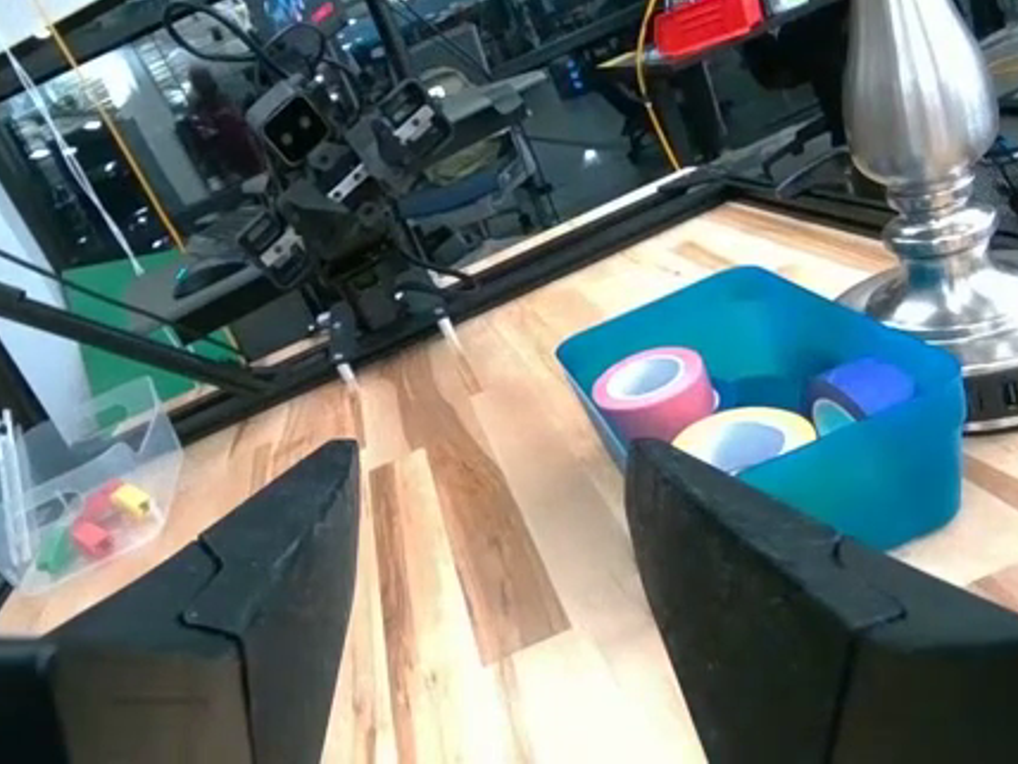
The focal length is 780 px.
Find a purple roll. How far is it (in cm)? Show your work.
Location: (862, 386)
Endpoints: (810, 409), (900, 371)
Apparent span = sqrt((900 - 810)^2 + (409 - 371)^2) = 98 px
Real span ≈ 4.5 cm
Depth = focal length * real span / apparent span = 780 * 4.5 / 98 = 35.8 cm
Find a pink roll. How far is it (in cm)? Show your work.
Location: (650, 393)
Endpoints: (613, 422), (702, 361)
Apparent span = sqrt((702 - 613)^2 + (422 - 361)^2) = 108 px
Real span ≈ 5.0 cm
Depth = focal length * real span / apparent span = 780 * 5.0 / 108 = 36.1 cm
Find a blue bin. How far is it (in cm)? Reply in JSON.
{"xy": [874, 477], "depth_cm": 28.8}
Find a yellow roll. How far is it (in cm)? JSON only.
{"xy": [745, 434], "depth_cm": 33.5}
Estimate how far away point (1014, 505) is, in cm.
30.5
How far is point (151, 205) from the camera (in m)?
3.292
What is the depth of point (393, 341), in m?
0.766
